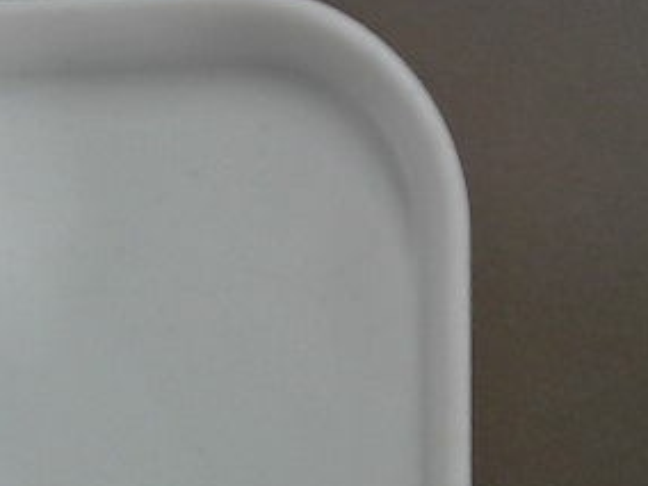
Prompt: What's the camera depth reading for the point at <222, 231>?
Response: around 18.8 cm

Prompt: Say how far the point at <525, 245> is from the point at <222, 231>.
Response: around 5.4 cm

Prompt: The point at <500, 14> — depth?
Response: around 19.0 cm

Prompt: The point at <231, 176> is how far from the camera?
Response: around 18.9 cm

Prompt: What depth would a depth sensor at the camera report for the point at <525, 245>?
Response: around 18.8 cm

